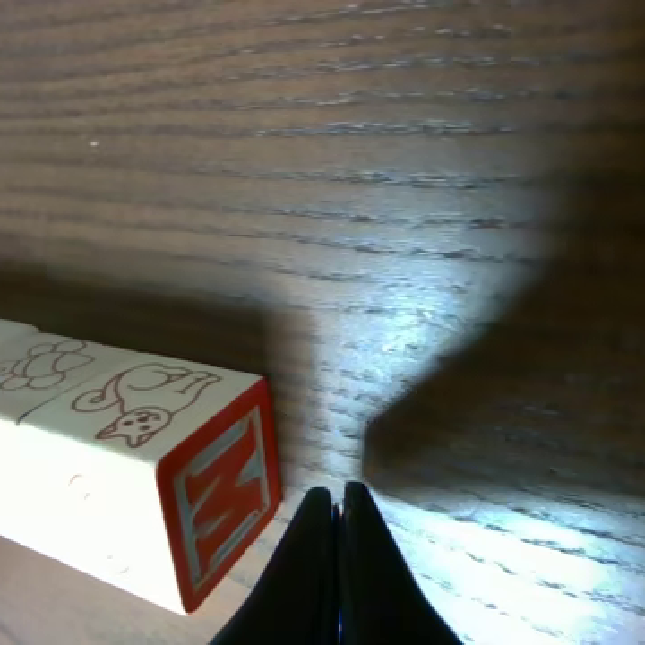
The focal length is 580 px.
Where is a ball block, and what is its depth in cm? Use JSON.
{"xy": [146, 450], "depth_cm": 8.6}
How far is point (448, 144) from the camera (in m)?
0.076
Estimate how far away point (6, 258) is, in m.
0.127
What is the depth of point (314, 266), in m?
0.092
